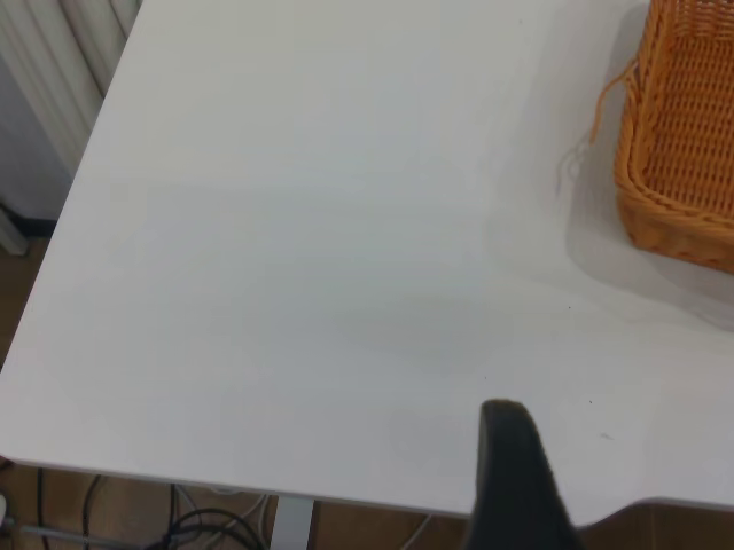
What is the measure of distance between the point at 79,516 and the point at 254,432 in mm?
877

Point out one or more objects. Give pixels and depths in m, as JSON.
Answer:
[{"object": "brown basket", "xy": [684, 139], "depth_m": 0.552}]

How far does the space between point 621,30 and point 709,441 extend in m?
0.381

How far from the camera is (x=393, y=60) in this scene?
62.7cm

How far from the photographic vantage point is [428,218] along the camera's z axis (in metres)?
0.548

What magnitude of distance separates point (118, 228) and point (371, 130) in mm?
218

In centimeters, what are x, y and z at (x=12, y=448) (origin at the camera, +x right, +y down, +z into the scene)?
(-23.8, 10.9, 46.7)

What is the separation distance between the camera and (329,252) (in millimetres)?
536

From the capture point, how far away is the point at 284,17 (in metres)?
0.652

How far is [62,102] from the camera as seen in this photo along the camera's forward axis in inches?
36.63

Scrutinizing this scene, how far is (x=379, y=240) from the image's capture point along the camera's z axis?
540 mm

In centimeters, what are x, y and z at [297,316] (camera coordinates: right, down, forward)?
(-5.6, 2.4, 50.7)

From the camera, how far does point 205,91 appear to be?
24.08 inches

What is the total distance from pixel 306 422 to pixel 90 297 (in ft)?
0.629

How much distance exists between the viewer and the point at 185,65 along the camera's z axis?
0.625m
